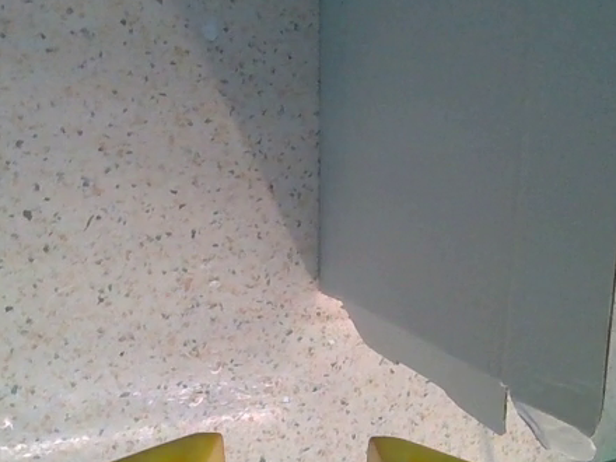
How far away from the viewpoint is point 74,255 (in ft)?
0.762

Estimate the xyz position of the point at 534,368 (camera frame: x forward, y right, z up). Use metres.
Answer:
(0.153, 0.064, -0.039)

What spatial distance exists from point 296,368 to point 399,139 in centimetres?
14.4

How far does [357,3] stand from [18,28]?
14.2cm

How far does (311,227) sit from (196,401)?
0.355 ft

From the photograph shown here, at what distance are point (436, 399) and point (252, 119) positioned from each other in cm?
21.9

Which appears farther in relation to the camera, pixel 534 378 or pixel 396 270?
pixel 396 270

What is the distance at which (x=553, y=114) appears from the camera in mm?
146

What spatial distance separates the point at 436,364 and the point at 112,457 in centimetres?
15.7

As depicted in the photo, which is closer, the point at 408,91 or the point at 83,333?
the point at 408,91

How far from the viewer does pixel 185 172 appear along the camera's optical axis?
256 millimetres

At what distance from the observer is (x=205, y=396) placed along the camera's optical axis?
270 mm

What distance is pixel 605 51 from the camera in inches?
5.18

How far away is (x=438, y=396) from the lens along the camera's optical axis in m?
0.360

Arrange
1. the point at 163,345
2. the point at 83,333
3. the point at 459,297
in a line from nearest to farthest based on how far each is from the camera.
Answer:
the point at 459,297, the point at 83,333, the point at 163,345

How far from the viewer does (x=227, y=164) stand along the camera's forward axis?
0.267m

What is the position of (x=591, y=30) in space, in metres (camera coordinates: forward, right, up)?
(0.135, 0.068, 0.048)

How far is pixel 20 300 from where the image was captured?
0.728ft

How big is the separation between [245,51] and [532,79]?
154 mm

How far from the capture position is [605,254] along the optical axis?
13.2 cm

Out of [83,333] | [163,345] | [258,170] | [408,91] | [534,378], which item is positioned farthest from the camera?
[258,170]

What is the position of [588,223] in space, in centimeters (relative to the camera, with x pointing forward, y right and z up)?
(13.6, 6.9, 0.2)

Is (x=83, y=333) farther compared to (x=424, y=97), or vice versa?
(x=83, y=333)
